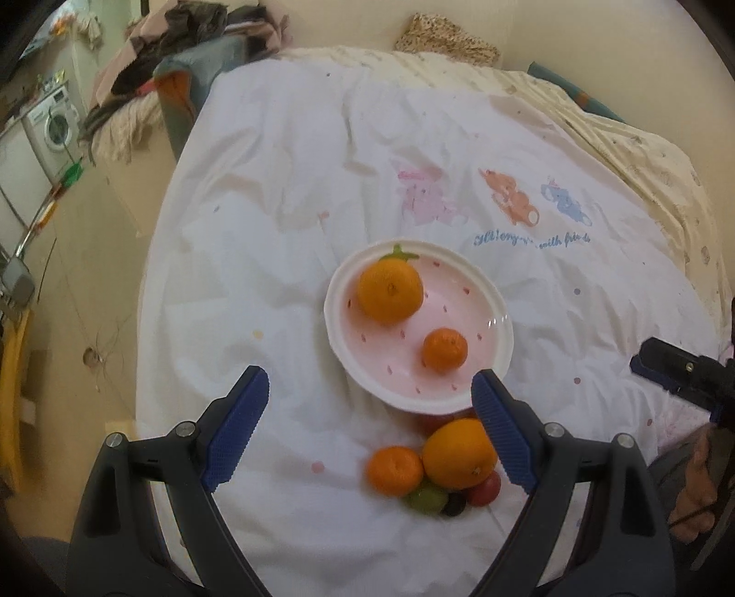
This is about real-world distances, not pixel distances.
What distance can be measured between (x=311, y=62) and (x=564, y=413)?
3.089 ft

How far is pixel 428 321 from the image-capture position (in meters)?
0.300

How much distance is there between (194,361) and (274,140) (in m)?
0.362

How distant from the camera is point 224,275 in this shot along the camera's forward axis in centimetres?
25.9

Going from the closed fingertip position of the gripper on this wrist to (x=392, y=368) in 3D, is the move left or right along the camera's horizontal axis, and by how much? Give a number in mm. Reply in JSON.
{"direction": "right", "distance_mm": 22}

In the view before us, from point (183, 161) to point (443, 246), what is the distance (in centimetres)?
37.7

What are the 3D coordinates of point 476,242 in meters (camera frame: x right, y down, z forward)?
(0.144, -0.071, 0.357)

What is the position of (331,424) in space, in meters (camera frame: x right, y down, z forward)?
(-0.031, 0.108, 0.218)

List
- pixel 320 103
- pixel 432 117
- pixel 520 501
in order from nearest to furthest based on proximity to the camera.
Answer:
pixel 520 501, pixel 320 103, pixel 432 117

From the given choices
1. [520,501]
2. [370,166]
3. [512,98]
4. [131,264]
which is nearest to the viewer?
[520,501]

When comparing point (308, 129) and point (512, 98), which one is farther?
point (512, 98)

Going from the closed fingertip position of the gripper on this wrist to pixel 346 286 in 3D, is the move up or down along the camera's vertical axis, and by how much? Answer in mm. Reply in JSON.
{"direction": "up", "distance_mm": 43}

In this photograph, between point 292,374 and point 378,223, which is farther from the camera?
point 378,223

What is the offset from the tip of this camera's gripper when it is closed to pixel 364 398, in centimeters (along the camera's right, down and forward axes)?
(-0.4, 5.5, 10.5)

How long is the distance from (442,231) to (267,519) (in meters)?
0.376

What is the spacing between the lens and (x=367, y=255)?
0.305 meters

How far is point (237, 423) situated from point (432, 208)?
37.8 cm

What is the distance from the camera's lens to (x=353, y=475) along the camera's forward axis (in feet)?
0.646

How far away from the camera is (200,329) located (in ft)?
0.753

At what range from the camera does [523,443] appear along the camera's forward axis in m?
0.064

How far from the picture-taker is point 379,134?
0.461 metres

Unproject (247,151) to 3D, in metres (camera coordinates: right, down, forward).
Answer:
(-0.179, -0.211, 0.353)

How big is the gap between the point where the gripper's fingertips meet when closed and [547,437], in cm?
8.6

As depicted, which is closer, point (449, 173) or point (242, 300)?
point (242, 300)

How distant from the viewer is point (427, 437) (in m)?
0.226

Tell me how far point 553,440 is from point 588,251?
462 mm

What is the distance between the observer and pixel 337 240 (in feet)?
1.057
